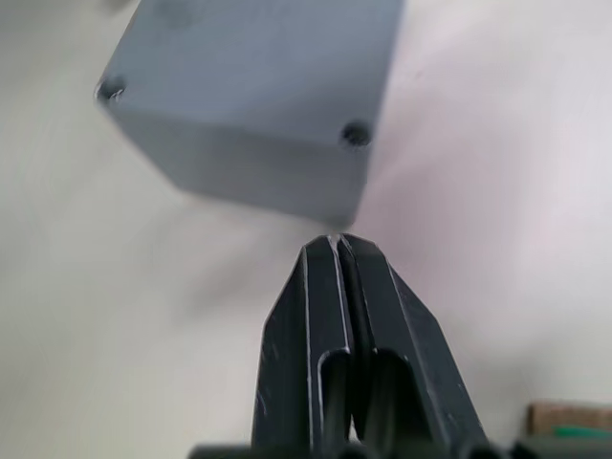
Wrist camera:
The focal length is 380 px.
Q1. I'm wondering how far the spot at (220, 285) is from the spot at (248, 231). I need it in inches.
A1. 0.8 in

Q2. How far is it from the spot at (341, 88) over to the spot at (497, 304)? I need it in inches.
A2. 3.3 in

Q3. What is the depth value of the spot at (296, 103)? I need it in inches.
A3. 3.5 in

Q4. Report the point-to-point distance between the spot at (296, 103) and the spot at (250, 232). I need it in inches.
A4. 2.2 in

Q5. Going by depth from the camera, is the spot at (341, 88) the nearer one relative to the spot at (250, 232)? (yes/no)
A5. Yes

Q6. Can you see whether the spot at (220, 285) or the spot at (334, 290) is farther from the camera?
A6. The spot at (220, 285)

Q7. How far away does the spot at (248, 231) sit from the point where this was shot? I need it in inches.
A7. 5.2 in

